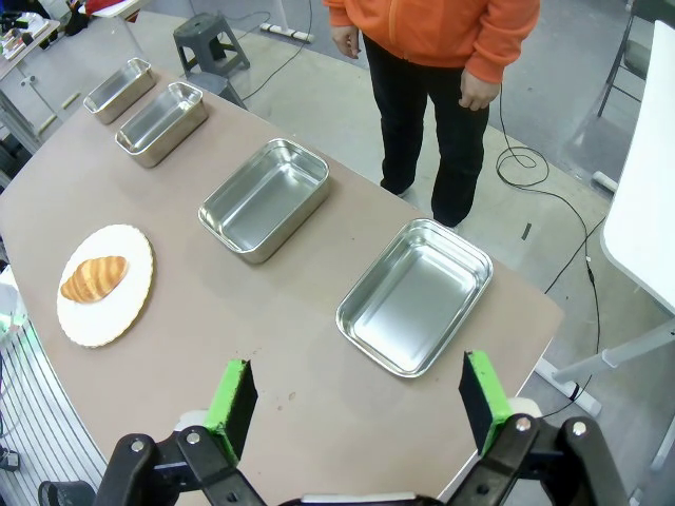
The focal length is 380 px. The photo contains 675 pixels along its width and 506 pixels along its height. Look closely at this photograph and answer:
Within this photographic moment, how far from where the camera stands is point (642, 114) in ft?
1.939

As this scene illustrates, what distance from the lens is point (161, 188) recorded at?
0.642 metres

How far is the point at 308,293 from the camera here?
517 millimetres

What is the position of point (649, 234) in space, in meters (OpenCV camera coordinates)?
(0.515, -0.043, 0.481)

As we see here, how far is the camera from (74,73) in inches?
103.77

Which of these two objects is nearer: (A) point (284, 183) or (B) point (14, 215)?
(A) point (284, 183)

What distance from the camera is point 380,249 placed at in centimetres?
53.0

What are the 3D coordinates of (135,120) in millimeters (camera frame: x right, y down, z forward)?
(-422, -292, 681)

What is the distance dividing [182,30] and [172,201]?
1.760 meters

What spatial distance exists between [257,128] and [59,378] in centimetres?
57.9

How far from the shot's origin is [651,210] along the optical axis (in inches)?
19.56

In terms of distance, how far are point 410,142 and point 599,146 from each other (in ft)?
3.849

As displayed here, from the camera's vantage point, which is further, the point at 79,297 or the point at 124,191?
the point at 124,191

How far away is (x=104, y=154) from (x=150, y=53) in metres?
2.612

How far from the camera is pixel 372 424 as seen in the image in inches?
17.03

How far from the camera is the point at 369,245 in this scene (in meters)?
0.535

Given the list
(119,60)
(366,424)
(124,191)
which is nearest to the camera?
(366,424)

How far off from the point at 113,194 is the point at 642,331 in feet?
6.006

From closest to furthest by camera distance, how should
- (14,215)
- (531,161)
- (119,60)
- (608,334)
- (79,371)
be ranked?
(79,371) < (14,215) < (608,334) < (531,161) < (119,60)

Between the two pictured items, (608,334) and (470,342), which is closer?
(470,342)

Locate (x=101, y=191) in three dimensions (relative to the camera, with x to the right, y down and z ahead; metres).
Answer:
(-0.483, -0.142, 0.668)

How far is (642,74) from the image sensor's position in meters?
1.248

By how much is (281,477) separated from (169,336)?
0.840 ft
